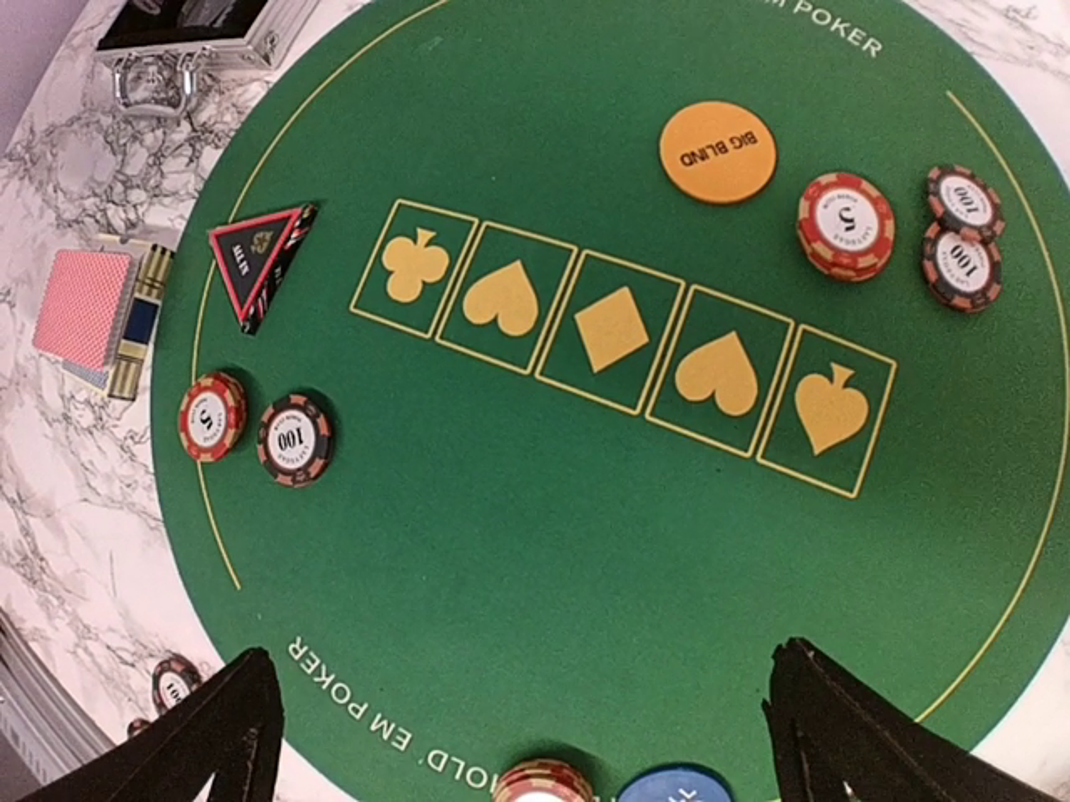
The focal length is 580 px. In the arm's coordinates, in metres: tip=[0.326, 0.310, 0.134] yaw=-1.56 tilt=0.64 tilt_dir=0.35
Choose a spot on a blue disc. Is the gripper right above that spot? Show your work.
Blue disc: at (659, 781)
Going straight down, the gripper lands at: (601, 577)
Offset right in the picture ≈ 0.025 m
Offset up in the picture ≈ -0.086 m
Picture right, in the arm's axes = (cos(yaw), sin(yaw)) = (cos(-1.56), sin(-1.56)) = (0.011, -1.000)
Picture up, in the arm's axes = (-sin(yaw), cos(yaw)) = (1.000, 0.011)
Move = offset right × picture right + offset up × picture up = 0.025 × (0.011, -1.000) + (-0.086) × (1.000, 0.011) = (-0.086, -0.026) m
Goal = tip + move = (0.326, 0.310) + (-0.086, -0.026) = (0.240, 0.284) m
Distance to move = √((-0.086)² + (-0.026)²) = 0.090 m
Lined up (within 0.02 m)? 0.090 ≥ 0.02, so no
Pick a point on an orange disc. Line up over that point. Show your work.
Orange disc: at (719, 151)
Going straight down, the gripper lands at: (601, 577)
Offset right in the picture ≈ 0.057 m
Offset up in the picture ≈ 0.168 m
Picture right, in the arm's axes = (cos(yaw), sin(yaw)) = (cos(-1.56), sin(-1.56)) = (0.011, -1.000)
Picture up, in the arm's axes = (-sin(yaw), cos(yaw)) = (1.000, 0.011)
Move = offset right × picture right + offset up × picture up = 0.057 × (0.011, -1.000) + 0.168 × (1.000, 0.011) = (0.169, -0.055) m
Goal = tip + move = (0.326, 0.310) + (0.169, -0.055) = (0.495, 0.255) m
Distance to move = √(0.169² + (-0.055)²) = 0.178 m
Lined up before moving (within 0.02 m)? 0.178 ≥ 0.02, so no
